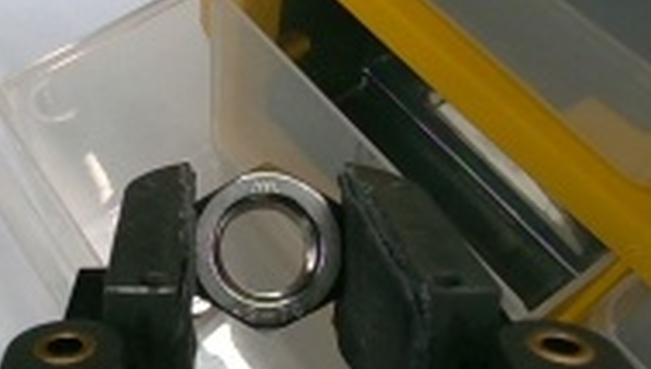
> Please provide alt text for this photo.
A metal hex nut is positioned between two black gripper jaws, with clear plastic and a yellow-framed container behind it.
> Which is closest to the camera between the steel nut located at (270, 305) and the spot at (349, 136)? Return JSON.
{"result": "steel nut located at (270, 305)"}
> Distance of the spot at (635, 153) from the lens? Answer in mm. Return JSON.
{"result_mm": 155}
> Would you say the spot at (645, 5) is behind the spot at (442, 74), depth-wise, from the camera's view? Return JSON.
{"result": false}
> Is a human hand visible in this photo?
No, none is visible.
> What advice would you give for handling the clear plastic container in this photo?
Grip it gently by its rim, as thin plastic may flex or crack under pressure.
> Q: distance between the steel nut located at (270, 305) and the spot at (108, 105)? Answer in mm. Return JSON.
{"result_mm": 131}
